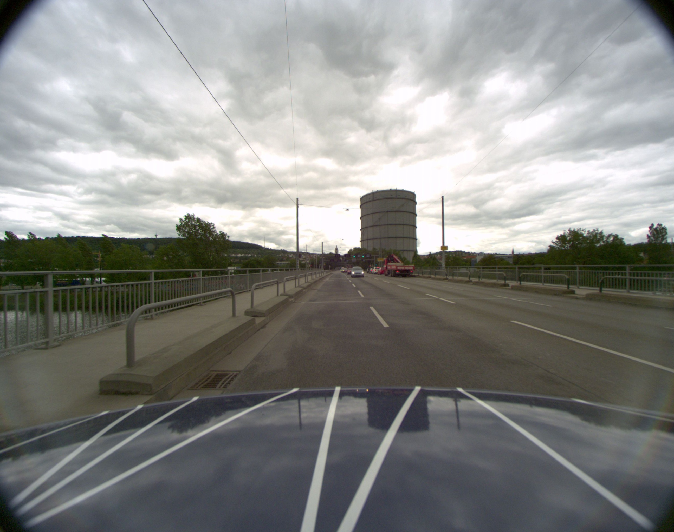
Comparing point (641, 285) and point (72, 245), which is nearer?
point (641, 285)

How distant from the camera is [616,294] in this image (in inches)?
429

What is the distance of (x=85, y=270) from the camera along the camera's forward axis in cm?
7397

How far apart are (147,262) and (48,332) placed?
9338cm

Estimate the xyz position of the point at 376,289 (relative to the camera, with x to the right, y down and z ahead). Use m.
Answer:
(2.51, 1.36, 15.56)

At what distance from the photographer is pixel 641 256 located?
7512cm

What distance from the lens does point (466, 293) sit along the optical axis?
12974 millimetres

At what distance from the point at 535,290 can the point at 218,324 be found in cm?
1534

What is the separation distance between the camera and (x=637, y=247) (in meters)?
76.8

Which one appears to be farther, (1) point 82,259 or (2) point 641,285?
(1) point 82,259

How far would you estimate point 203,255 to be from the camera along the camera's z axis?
78357 mm

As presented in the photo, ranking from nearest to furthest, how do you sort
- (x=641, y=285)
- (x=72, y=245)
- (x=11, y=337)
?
(x=11, y=337) < (x=641, y=285) < (x=72, y=245)

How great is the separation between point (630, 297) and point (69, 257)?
115m

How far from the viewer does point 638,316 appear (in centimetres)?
722

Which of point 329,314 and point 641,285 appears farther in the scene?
point 641,285

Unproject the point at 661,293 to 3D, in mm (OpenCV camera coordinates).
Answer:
(15852, 1214, 11619)

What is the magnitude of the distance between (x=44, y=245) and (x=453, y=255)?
131 metres

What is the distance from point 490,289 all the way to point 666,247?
113765 mm

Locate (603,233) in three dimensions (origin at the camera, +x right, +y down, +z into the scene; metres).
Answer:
(79.16, -10.46, 70.75)

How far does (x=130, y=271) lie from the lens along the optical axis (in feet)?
252

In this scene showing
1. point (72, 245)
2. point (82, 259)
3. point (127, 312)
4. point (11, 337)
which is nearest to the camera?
point (11, 337)

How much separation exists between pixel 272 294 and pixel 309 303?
10.7 feet

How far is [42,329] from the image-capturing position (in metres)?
4.04
